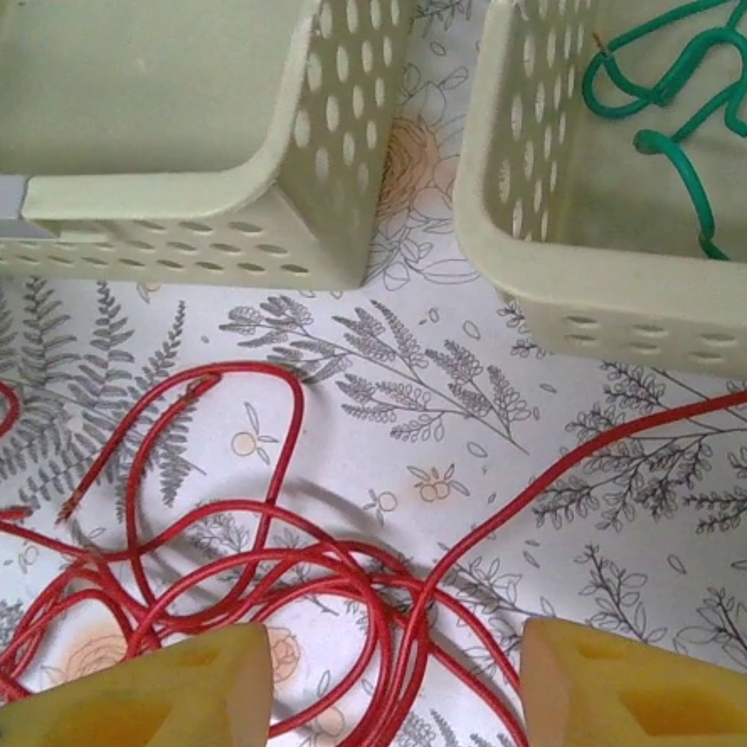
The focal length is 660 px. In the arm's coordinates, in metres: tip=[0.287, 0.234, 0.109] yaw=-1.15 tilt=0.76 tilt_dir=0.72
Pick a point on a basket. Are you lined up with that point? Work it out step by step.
Basket: pixel (175, 142)
Going straight down, the gripper lands at: (486, 622)
Gap right in the picture ≈ -0.105 m
Gap up in the picture ≈ 0.172 m
Picture right, in the arm's axes = (cos(yaw), sin(yaw)) = (cos(-1.15), sin(-1.15)) = (0.408, -0.913)
Picture up, in the arm's axes = (-sin(yaw), cos(yaw)) = (0.913, 0.408)
Move = gap right * picture right + gap up * picture up = -0.105 * (0.408, -0.913) + 0.172 * (0.913, 0.408) = (0.114, 0.166) m
Target = tip + move = (0.287, 0.234) + (0.114, 0.166) = (0.401, 0.400) m
Length of the move = sqrt(0.114^2 + 0.166^2) = 0.201 m
Lined up (within 0.02 m)? 0.201 >= 0.02, so no
